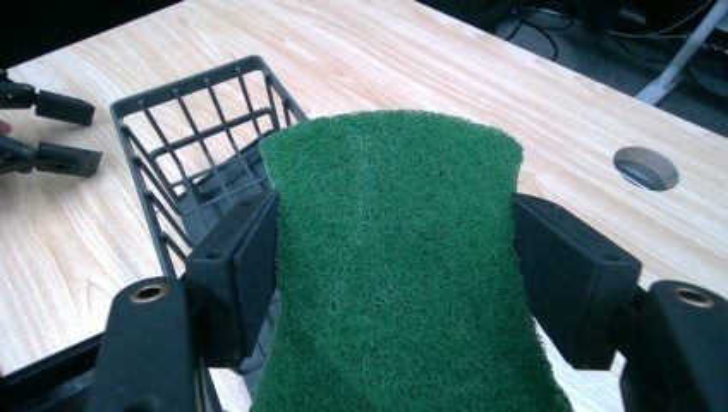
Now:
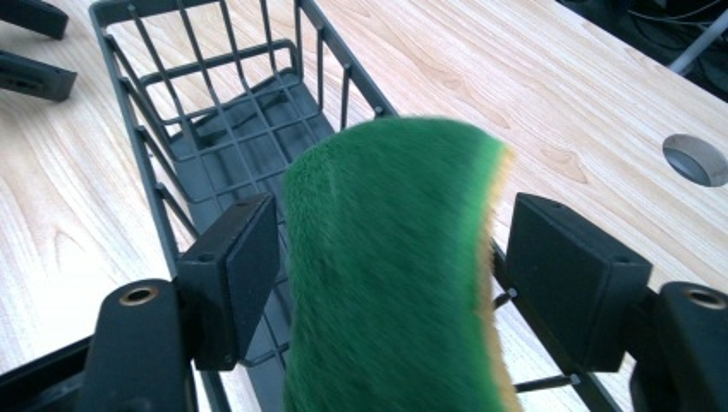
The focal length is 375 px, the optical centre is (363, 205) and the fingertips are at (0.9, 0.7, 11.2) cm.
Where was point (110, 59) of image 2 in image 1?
[126, 142]
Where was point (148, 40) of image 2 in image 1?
[155, 124]
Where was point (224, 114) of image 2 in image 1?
[219, 173]
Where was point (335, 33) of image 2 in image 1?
[294, 103]
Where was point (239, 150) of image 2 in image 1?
[231, 201]
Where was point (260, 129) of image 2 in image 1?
[248, 182]
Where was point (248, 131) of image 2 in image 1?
[239, 185]
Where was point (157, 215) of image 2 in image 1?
[161, 257]
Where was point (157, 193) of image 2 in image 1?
[161, 239]
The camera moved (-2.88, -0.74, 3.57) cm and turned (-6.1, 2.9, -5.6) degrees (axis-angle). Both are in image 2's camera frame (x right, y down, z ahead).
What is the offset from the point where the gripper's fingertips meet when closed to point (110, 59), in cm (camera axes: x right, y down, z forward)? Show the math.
Match in image 1: (126, 142)
Lens distortion: small, but the point shifts too little to triangulate reliably
Depth by eye ≈ 14.7 cm
Right of the camera = (x - centre x) · depth / focal length = (110 - 363) · 14.7 / 375 = -9.9 cm
Down from the camera = (y - centre y) · depth / focal length = (59 - 205) · 14.7 / 375 = -5.7 cm
From the fingertips = (right, down, depth) - fingertips = (-9.9, -5.7, 14.7) - (0.9, 0.7, 11.2) = (-10.8, -6.4, 3.5) cm
Between the fingers? no
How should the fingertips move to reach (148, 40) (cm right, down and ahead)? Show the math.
Match in image 1: (155, 124)
Lens distortion: small
Without the rotation = (155, 124) rotated by (6.1, -2.9, 5.6) degrees = (134, 55)
Shift in y = 55 - 40 = 15 px
Pixels from centre = 55 - 205 = -150 px
Depth = (focal length · move down - pixels from centre · move ahead) / shift = (375 · (-0.74) - (-150) · 3.57) / 15 = (-277.5 - (-535.5)) / 15 = 258 / 15 = 17.2 cm
Right of the camera ≈ -10.0 cm
Down from the camera ≈ -7.7 cm
From the fingertips = (right, down, depth) - fingertips = (-10.0, -7.7, 17.2) - (0.9, 0.7, 11.2) = (-10.9, -8.4, 6.0) cm
Between the fingers? no
